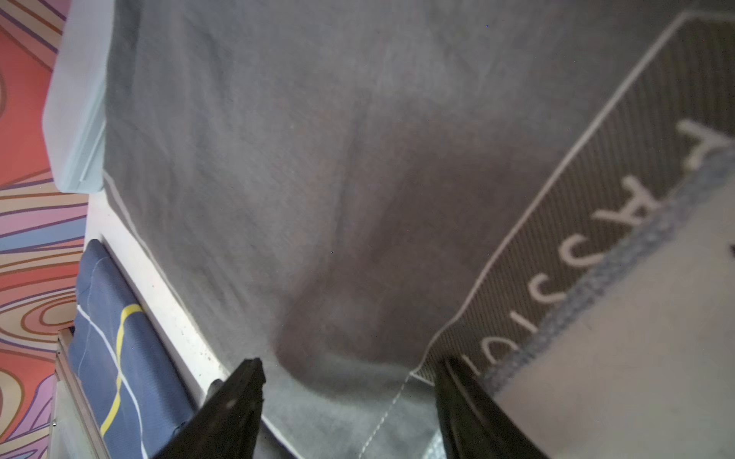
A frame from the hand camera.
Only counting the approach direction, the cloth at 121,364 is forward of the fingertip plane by 10.1 centimeters.
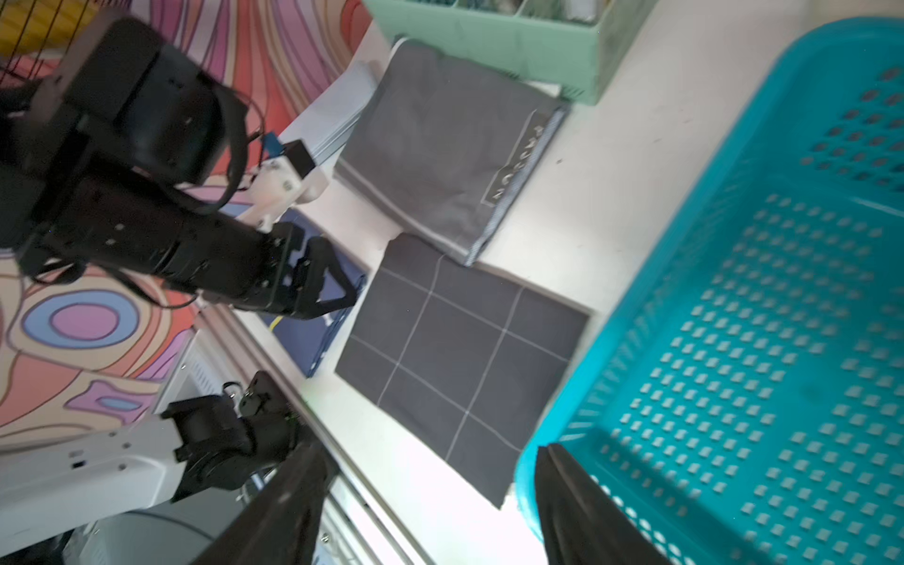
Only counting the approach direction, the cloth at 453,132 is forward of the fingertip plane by 39.6 centimeters.
